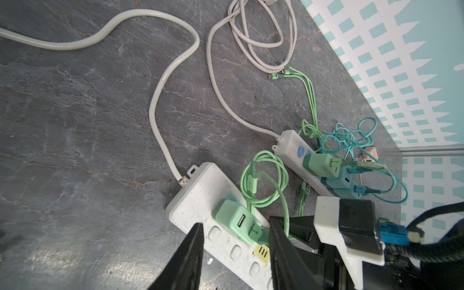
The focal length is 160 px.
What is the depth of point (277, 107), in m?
0.325
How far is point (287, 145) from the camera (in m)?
0.289
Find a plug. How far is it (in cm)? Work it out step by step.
Pixel: (321, 164)
Opposite edges: (320, 176), (323, 153)
Apparent size = √((323 - 320)² + (176 - 153)²) = 23 px
Actual size ≈ 4.3 cm
Distance from the camera = focal length × actual size / apparent size = 160 × 4.3 / 23 = 29.9 cm
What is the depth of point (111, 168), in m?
0.178
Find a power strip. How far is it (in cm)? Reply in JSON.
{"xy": [210, 186], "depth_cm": 20.3}
